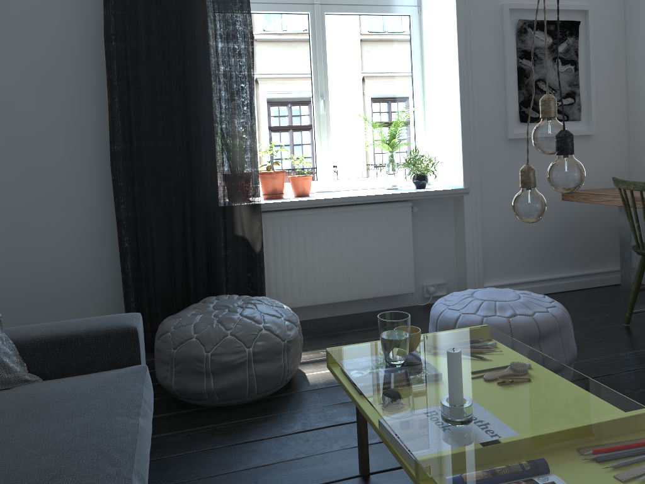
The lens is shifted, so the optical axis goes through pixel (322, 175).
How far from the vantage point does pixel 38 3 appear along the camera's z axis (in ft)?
9.67

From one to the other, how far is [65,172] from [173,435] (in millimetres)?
1577

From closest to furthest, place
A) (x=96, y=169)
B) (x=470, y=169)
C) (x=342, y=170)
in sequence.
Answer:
(x=96, y=169)
(x=470, y=169)
(x=342, y=170)

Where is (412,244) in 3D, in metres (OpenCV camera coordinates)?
(0.58, 0.44, 3.57)

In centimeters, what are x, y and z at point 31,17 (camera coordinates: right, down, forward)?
(-154, -84, 294)

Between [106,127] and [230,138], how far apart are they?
68 cm

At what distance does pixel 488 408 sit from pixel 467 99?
6881mm

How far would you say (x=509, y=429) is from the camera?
28.5 feet

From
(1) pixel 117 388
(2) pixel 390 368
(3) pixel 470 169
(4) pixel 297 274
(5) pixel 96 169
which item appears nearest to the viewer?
(1) pixel 117 388

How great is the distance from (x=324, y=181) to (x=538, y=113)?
153 centimetres

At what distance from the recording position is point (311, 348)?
9.75ft

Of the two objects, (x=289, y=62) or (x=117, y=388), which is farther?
(x=289, y=62)

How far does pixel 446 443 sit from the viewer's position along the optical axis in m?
9.31

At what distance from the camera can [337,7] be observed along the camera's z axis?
3.87 m

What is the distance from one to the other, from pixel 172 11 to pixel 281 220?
1328mm

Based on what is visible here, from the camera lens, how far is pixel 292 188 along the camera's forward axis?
3.57 meters

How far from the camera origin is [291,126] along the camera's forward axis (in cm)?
382

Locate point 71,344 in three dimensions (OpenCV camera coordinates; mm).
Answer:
(-831, 558, 1837)

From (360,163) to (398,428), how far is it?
7.36 metres

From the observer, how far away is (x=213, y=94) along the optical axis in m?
3.05

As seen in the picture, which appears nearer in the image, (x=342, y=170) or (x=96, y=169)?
(x=96, y=169)

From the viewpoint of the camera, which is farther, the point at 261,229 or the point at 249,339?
the point at 261,229

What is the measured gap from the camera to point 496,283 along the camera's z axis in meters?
3.70
